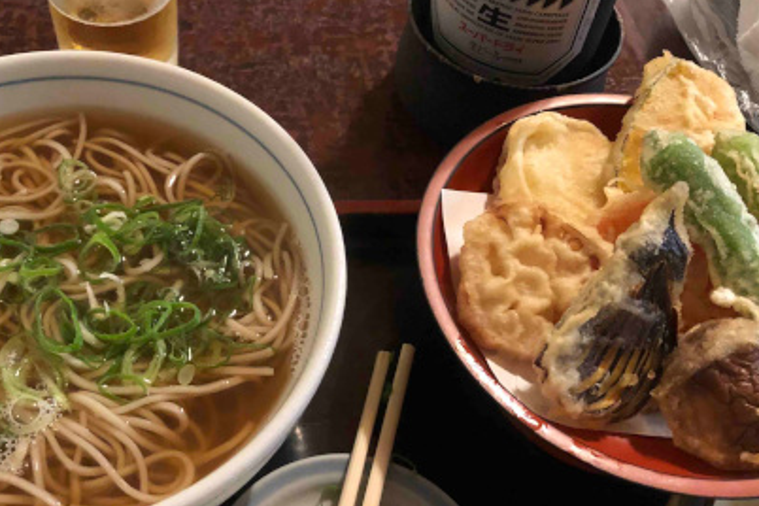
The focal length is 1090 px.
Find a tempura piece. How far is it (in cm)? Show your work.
Position in the image: (622, 320)
Edge pixels: (576, 418), (686, 185)
Apparent size = √((686 - 576)² + (418 - 185)²) = 258 px
True size ≈ 8.5 cm
Depth = focal length · true size / apparent size = 1090 · 8.5 / 258 = 35.9 cm
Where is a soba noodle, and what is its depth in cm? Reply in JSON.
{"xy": [50, 325], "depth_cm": 36.9}
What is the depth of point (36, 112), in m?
0.393
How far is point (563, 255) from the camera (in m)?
0.399
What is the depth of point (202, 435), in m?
0.361
